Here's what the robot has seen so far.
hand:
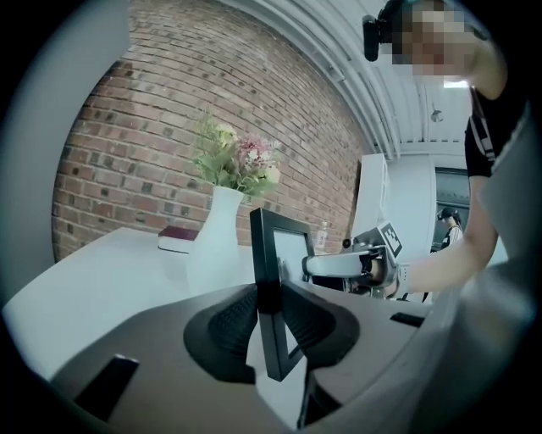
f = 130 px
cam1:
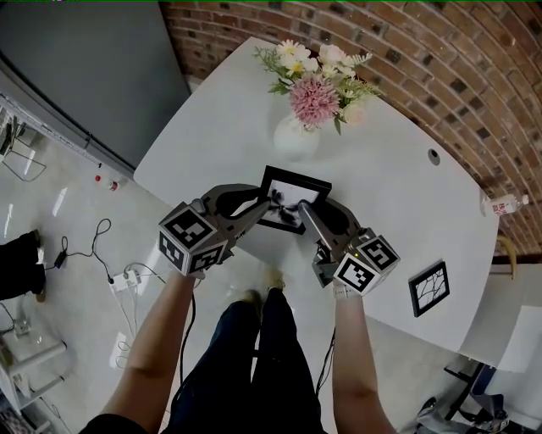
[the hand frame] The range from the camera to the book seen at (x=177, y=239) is 33 cm.
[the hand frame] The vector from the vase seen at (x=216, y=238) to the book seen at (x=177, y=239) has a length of 23 cm.
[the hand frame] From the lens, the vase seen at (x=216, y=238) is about 20 cm away.
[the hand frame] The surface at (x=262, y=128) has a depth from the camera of 62 cm.
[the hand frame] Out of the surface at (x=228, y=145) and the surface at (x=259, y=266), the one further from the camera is the surface at (x=228, y=145).
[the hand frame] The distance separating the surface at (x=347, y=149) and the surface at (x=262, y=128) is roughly 110 cm.
